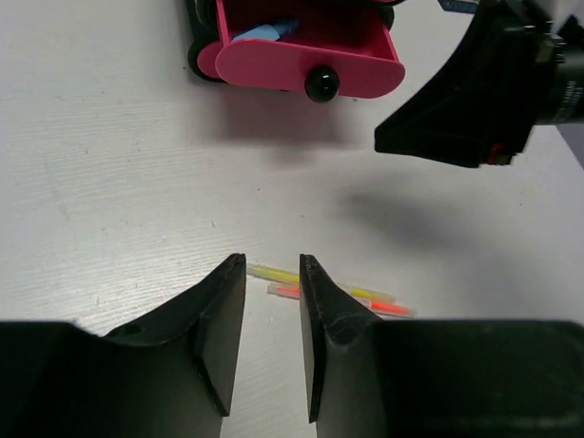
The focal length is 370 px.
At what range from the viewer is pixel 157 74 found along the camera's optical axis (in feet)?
1.245

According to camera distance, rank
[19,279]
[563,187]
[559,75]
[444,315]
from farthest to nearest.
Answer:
[563,187], [444,315], [19,279], [559,75]

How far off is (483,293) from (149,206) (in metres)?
0.367

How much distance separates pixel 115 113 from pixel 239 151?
121 millimetres

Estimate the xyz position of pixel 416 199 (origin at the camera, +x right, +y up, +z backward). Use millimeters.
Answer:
(146, 22, -442)

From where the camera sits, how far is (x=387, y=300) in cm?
37.1

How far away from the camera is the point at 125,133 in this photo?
13.44 inches

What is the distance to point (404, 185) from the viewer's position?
0.444m

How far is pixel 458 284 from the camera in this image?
414mm

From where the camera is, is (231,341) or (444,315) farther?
(444,315)

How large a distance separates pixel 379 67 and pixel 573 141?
0.497m

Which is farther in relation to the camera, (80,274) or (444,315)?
(444,315)

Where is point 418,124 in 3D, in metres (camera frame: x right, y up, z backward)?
(0.096, 0.072, -0.287)

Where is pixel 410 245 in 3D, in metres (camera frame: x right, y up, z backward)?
(0.130, -0.029, -0.411)

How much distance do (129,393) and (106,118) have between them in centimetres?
34.7

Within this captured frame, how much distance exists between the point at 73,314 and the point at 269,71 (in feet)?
0.812

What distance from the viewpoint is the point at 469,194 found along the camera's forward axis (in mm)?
480

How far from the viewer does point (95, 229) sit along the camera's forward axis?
0.298m

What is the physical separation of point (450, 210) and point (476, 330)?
45.7 centimetres

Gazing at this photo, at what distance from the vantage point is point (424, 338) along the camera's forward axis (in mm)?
33

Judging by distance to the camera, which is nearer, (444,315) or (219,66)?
(219,66)

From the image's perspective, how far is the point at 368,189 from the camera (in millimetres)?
422

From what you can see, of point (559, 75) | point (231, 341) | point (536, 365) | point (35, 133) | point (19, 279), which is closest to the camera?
point (536, 365)
